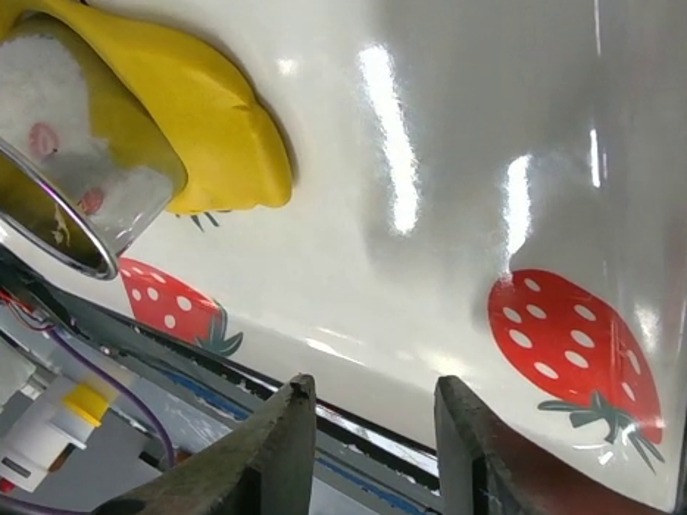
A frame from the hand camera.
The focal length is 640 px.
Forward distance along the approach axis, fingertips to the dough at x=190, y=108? 1.7 in
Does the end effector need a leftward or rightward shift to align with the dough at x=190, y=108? left
